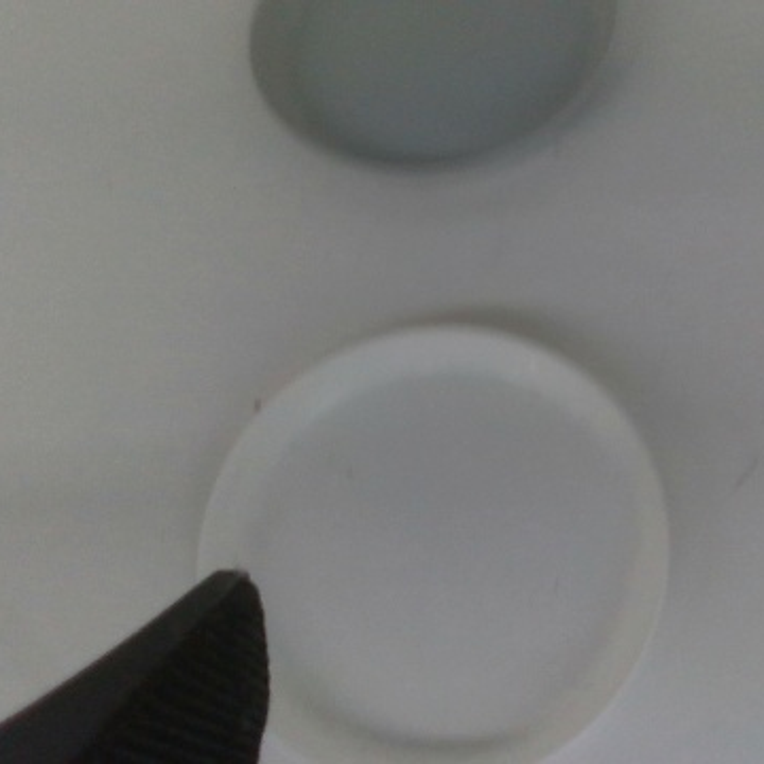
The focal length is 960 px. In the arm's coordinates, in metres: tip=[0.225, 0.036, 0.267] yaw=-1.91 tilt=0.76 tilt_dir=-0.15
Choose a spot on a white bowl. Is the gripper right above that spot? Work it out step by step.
White bowl: pixel (438, 529)
Spot straight below the gripper: (649, 734)
Gap right in the image ≈ -0.082 m
Gap up in the image ≈ 0.079 m
Image right, in the arm's axes = (cos(yaw), sin(yaw)) = (cos(-1.91), sin(-1.91)) = (-0.333, -0.943)
Image up, in the arm's axes = (-sin(yaw), cos(yaw)) = (0.943, -0.333)
Move = gap right * image right + gap up * image up = -0.082 * (-0.333, -0.943) + 0.079 * (0.943, -0.333) = (0.102, 0.051) m
New position = tip + move = (0.225, 0.036) + (0.102, 0.051) = (0.327, 0.087) m
Distance to move = sqrt(0.102^2 + 0.051^2) = 0.114 m
Lined up (within 0.02 m)? 0.114 >= 0.02, so no
